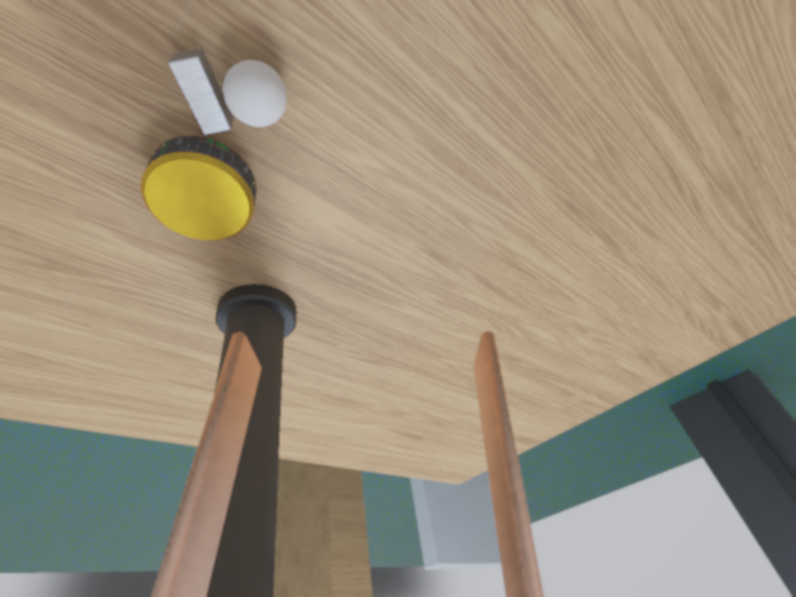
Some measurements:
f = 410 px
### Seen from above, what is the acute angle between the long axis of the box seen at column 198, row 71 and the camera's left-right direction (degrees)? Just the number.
82

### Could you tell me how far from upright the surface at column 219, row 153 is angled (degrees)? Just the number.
1

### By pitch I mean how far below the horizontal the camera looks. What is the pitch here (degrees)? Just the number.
42

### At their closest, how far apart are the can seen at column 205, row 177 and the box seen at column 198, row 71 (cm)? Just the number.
0.9

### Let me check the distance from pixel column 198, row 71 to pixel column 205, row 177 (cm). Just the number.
7.4

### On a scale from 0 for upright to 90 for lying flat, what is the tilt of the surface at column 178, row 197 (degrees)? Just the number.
90

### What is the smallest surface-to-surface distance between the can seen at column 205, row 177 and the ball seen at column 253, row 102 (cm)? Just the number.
3.6

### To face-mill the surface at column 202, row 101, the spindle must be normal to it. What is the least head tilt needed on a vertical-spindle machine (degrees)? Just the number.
0

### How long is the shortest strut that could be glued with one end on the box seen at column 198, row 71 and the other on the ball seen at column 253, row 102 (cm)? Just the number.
0.7

